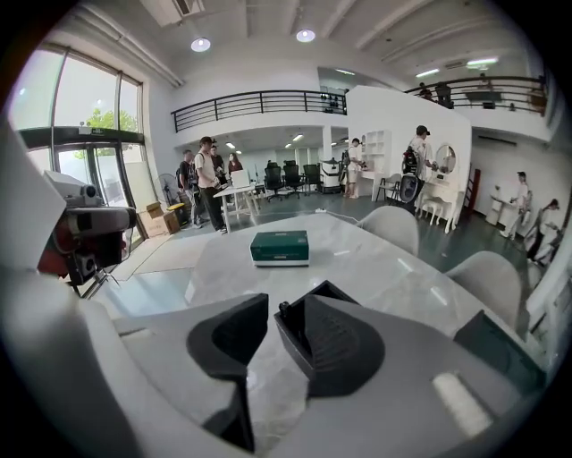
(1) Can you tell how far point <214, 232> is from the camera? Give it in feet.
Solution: 8.7 feet
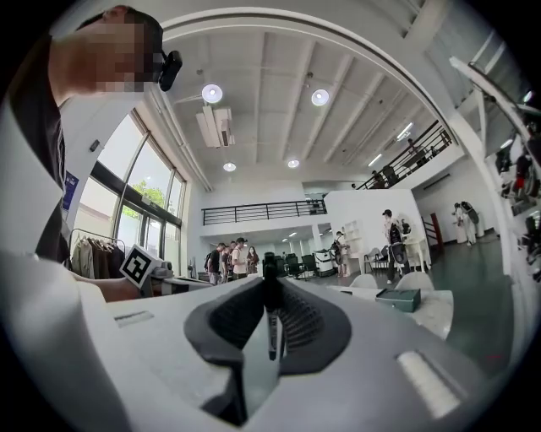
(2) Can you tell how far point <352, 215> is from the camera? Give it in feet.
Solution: 15.1 feet
